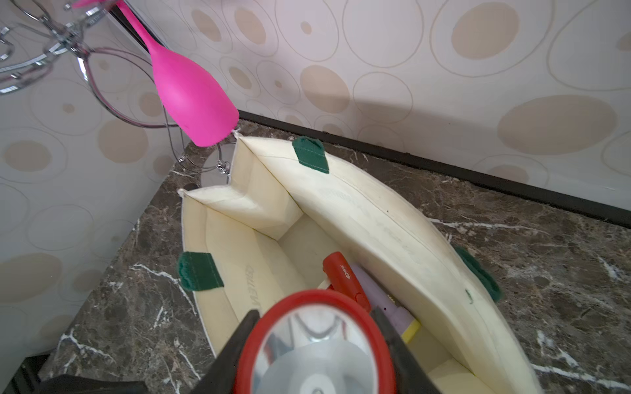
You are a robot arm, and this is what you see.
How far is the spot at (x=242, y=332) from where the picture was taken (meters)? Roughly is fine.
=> 0.08 m
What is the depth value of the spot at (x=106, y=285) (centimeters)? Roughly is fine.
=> 53 cm
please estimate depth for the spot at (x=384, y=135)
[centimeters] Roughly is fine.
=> 44 cm
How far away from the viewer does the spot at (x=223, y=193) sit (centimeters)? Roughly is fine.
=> 24 cm
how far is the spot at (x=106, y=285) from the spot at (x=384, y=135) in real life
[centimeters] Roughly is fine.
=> 72 cm
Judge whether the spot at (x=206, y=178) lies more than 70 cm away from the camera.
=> nope
